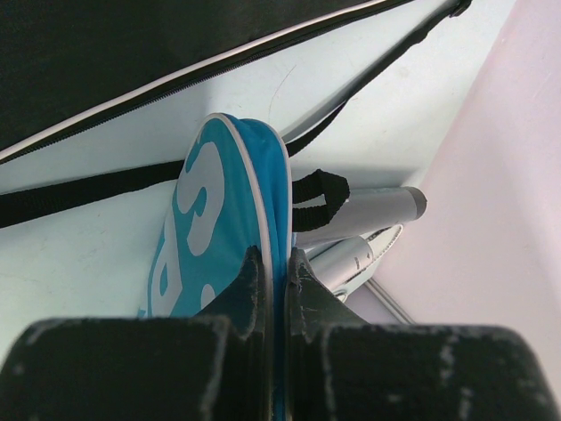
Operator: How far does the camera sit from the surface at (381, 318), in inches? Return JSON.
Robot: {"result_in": 44.1}
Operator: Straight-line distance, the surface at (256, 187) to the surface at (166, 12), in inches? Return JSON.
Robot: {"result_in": 4.6}
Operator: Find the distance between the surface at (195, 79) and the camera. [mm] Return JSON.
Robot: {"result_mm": 226}
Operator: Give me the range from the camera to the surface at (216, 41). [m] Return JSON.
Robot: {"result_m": 0.214}
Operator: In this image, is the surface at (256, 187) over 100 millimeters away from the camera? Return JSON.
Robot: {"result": true}
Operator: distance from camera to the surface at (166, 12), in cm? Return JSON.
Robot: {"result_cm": 18.3}
